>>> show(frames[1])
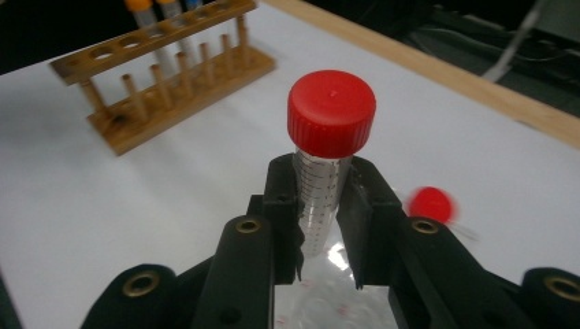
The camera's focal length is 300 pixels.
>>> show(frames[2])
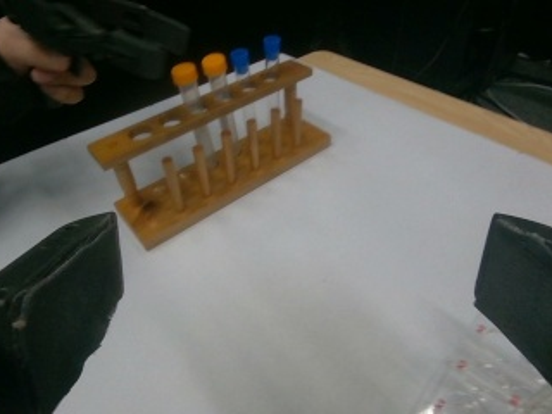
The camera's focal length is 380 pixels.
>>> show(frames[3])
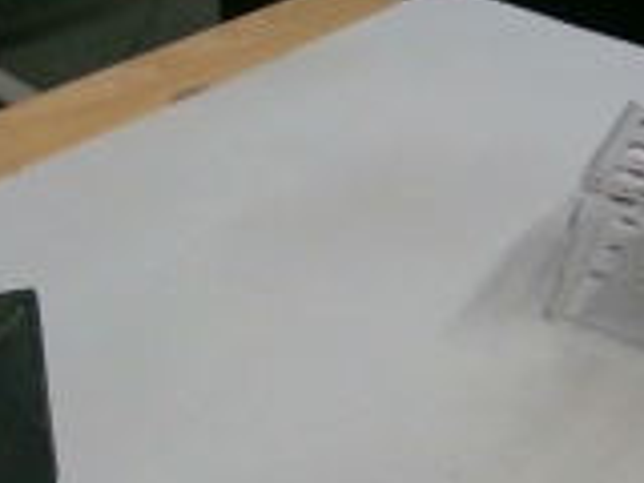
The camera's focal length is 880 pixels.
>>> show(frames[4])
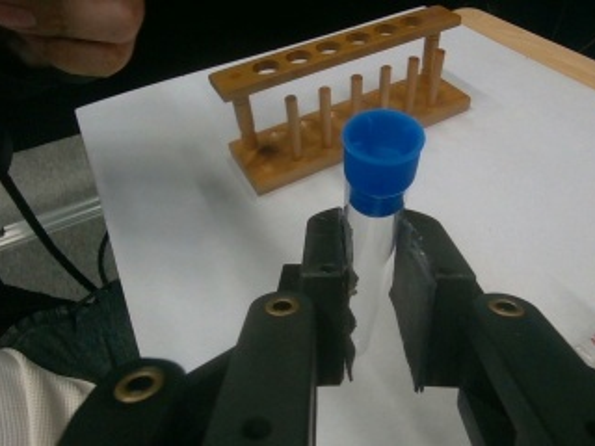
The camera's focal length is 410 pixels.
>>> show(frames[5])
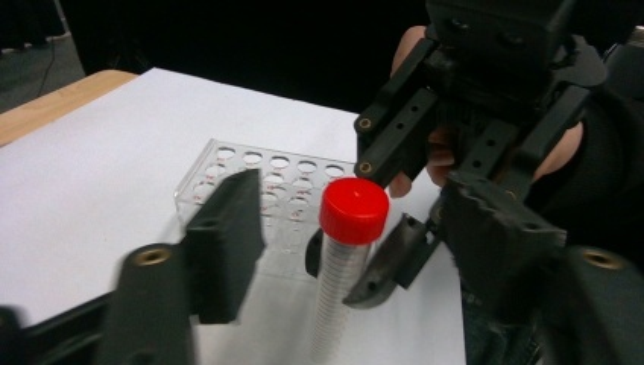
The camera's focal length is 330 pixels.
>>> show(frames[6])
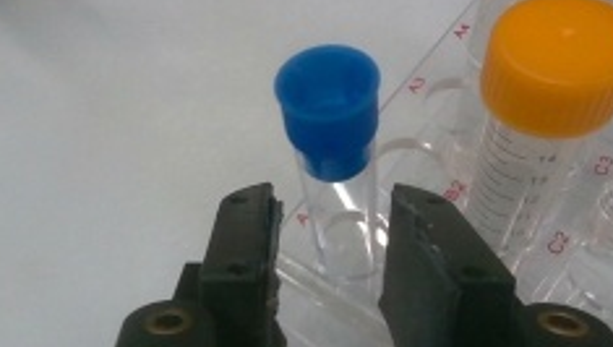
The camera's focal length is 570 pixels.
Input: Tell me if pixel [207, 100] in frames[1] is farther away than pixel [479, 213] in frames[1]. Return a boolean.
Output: True
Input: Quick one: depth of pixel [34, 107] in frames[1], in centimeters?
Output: 36.7 cm.
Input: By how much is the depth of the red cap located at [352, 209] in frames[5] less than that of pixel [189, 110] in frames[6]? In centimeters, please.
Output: 15.0 cm.
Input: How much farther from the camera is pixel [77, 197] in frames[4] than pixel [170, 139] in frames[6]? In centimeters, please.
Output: 115.1 cm.
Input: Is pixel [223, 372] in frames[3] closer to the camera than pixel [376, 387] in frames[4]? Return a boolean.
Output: False
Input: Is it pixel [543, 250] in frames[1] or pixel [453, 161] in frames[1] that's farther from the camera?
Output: Pixel [453, 161] in frames[1].
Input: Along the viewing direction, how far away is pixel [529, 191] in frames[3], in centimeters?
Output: 46.5 cm.
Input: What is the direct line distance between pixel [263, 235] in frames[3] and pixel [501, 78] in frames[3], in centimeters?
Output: 23.6 cm.
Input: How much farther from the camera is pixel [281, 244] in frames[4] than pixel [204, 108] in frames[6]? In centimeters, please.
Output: 6.8 cm.
